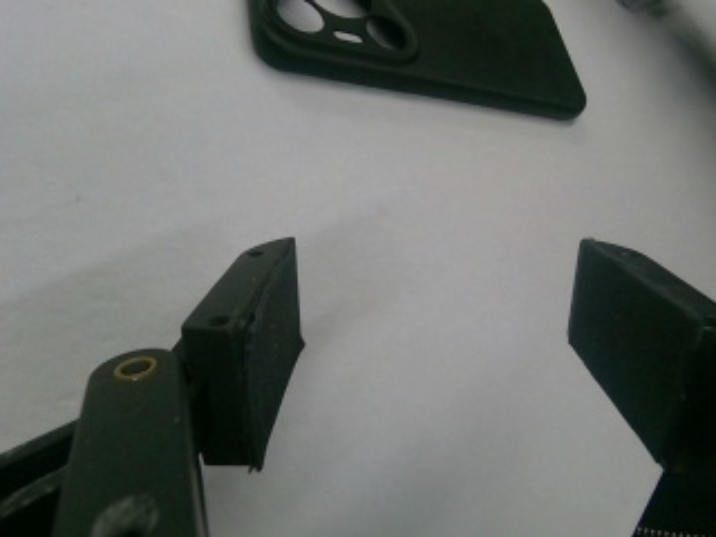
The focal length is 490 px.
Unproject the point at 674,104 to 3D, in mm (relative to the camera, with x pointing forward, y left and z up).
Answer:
(293, -200, 104)

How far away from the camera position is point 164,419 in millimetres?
59

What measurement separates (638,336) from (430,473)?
8.5cm

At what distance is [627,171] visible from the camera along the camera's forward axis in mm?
243

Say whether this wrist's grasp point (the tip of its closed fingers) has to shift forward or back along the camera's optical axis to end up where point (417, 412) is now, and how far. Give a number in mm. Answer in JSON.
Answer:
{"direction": "forward", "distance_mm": 38}

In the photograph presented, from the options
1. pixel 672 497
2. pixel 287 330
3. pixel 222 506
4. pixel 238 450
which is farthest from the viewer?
pixel 672 497

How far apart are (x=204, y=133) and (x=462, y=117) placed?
0.108 meters

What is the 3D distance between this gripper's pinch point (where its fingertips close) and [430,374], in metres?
0.055

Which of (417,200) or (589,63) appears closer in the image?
(417,200)

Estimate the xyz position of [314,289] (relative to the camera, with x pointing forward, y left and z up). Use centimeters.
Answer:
(15.1, 1.3, -0.7)

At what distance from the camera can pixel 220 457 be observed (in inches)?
2.90

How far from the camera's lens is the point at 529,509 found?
0.493 feet

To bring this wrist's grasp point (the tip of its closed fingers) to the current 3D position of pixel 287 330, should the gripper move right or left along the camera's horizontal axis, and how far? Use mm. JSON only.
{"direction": "left", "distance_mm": 30}

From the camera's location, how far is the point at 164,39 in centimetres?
16.5

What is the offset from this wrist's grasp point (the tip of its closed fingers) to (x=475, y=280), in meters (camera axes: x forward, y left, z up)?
(0.066, -0.027, -0.003)

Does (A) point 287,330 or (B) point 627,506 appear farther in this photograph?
(B) point 627,506

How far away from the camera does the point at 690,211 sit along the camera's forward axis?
0.254 m

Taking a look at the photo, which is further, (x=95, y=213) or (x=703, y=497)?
(x=703, y=497)

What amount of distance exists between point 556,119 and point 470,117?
0.055 meters

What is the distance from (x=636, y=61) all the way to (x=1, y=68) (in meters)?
0.322

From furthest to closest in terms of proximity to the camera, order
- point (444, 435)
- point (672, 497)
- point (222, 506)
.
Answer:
1. point (672, 497)
2. point (444, 435)
3. point (222, 506)

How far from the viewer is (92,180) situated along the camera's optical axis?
13.8 cm

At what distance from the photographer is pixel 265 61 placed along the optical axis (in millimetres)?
176

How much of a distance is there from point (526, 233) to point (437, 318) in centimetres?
6.2

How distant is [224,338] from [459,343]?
0.111 m

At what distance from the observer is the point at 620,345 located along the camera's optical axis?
0.084 m

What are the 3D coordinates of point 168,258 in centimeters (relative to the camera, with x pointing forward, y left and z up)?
(13.8, 5.2, 0.3)
